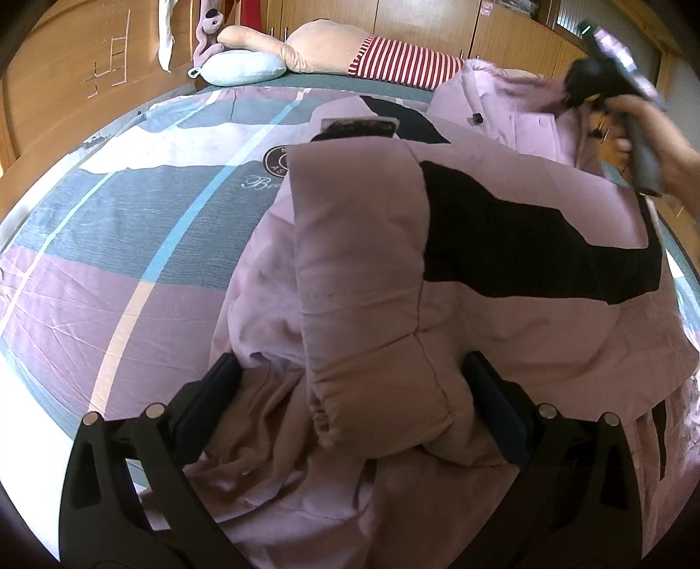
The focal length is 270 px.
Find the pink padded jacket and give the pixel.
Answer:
(503, 306)

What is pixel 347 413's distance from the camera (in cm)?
7.9

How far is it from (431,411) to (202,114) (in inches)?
20.55

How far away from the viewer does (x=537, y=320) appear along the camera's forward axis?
104 millimetres

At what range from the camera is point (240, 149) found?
26.5 centimetres

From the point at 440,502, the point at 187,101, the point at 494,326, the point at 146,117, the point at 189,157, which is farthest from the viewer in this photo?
the point at 187,101

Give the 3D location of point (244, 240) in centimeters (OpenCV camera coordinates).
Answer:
(-7.3, -2.7, 17.5)

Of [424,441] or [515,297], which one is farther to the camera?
[515,297]

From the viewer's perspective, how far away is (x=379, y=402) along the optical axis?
80mm

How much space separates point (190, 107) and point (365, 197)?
55.8 cm

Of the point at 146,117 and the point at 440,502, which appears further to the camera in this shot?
the point at 146,117

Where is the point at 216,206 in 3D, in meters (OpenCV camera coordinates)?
(-0.110, -0.060, 0.196)

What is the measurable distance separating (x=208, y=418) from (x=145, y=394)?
6.7cm

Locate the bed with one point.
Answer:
(110, 245)

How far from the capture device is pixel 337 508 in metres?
0.07

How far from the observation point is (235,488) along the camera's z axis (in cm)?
7.3

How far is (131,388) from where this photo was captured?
0.329 feet

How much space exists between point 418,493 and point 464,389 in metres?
0.04

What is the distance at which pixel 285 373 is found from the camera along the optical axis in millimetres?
98
